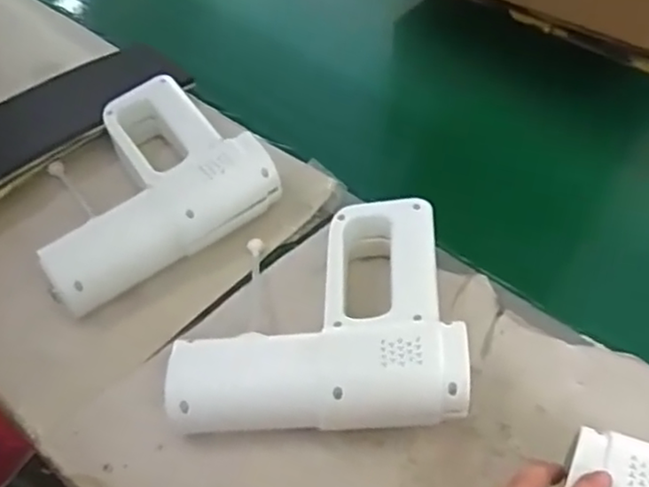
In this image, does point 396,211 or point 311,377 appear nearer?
point 311,377

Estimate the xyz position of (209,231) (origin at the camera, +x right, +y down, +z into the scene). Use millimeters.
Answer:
(-99, -11, 587)

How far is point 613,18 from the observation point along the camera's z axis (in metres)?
0.750

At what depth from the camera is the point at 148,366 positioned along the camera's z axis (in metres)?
0.539

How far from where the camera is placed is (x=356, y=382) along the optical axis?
456mm

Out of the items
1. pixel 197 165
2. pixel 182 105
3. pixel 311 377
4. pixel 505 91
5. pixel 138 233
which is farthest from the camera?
pixel 505 91

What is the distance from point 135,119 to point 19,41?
0.228 meters

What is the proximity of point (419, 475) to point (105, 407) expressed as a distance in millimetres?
240

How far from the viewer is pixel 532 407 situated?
51.2 centimetres

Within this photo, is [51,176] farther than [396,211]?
Yes

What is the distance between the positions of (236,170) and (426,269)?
187mm

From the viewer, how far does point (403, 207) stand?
0.559 m

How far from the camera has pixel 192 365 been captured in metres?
0.477

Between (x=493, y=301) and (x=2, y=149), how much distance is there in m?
0.500

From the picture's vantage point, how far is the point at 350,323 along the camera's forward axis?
1.648 feet

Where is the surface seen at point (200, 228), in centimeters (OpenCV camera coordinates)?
(-10.6, -1.3, 57.9)

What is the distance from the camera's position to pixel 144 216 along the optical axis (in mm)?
556

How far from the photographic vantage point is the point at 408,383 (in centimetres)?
45.6

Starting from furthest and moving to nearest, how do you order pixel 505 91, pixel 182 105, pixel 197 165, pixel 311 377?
pixel 505 91
pixel 182 105
pixel 197 165
pixel 311 377

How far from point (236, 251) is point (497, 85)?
0.492 metres

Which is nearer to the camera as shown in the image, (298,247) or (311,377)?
(311,377)

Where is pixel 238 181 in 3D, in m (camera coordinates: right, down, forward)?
(-0.074, -0.054, 0.590)

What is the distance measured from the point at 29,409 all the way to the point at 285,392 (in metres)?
0.216
